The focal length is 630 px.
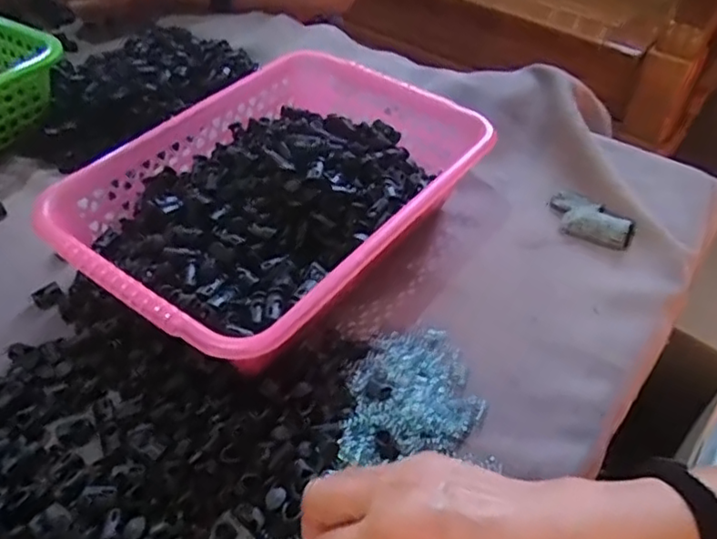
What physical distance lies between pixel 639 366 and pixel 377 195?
22.6 cm

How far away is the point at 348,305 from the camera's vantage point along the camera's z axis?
0.46 meters

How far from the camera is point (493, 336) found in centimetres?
45.7

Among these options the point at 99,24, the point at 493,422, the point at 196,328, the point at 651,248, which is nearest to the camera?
the point at 196,328

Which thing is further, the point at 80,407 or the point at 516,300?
the point at 516,300

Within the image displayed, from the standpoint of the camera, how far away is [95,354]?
42.1 cm

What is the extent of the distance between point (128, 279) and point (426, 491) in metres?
0.22

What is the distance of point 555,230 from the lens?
54.2 cm

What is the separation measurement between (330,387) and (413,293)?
0.11 meters

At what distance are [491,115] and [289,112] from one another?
217 mm

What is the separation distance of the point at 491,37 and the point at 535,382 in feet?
3.88

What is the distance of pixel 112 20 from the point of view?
0.78m

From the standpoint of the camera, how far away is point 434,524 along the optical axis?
0.918 ft

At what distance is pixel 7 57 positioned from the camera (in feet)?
2.03

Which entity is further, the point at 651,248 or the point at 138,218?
the point at 651,248

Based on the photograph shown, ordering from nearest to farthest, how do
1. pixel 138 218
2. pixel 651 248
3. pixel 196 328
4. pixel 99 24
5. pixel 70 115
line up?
pixel 196 328 → pixel 138 218 → pixel 651 248 → pixel 70 115 → pixel 99 24

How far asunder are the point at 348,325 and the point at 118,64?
0.39m

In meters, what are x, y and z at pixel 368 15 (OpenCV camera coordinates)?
(0.026, -0.623, 1.560)

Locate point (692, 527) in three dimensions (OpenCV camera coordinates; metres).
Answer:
(0.152, 0.117, 0.288)

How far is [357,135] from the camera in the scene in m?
0.56

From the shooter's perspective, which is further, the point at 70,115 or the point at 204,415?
the point at 70,115

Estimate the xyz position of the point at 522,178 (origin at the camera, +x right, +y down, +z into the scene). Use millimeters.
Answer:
(154, -85, 594)

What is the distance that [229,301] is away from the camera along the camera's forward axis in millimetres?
407
